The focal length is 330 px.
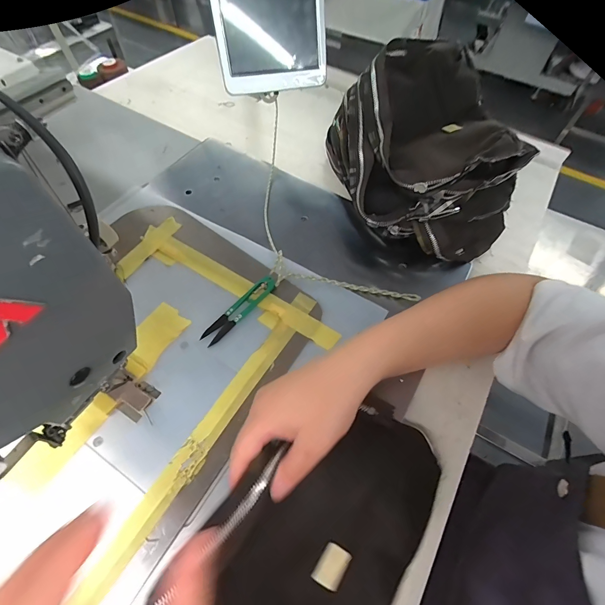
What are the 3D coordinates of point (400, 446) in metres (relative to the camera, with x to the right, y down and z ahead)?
(0.089, 0.131, 0.301)

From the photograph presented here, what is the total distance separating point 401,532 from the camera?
0.916ft

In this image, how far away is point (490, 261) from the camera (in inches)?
18.34

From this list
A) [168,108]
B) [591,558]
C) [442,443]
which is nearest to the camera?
[591,558]

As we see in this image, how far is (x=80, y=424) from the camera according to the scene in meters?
0.313

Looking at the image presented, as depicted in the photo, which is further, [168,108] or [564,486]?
[168,108]

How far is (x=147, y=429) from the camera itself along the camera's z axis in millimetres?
317

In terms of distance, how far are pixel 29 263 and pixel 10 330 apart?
0.106 feet

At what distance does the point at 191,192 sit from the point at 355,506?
17.50 inches

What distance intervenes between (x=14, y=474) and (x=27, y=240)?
276mm

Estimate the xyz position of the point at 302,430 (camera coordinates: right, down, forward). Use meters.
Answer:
(0.000, 0.093, 0.240)

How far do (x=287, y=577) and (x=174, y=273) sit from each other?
32.8cm

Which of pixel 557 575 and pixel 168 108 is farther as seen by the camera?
pixel 168 108

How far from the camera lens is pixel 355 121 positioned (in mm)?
450

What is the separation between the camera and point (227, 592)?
25.0 centimetres

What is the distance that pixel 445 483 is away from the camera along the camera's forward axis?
310 mm

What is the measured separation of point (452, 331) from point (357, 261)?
195 millimetres

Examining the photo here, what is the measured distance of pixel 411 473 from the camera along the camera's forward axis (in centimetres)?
29.7

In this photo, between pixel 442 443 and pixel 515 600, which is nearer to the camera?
pixel 515 600

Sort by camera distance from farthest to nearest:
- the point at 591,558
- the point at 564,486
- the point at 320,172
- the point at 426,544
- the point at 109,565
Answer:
the point at 320,172 → the point at 426,544 → the point at 109,565 → the point at 564,486 → the point at 591,558

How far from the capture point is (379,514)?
0.279m

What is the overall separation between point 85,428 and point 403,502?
0.299 meters

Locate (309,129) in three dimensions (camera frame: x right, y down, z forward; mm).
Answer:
(12, -289, 553)
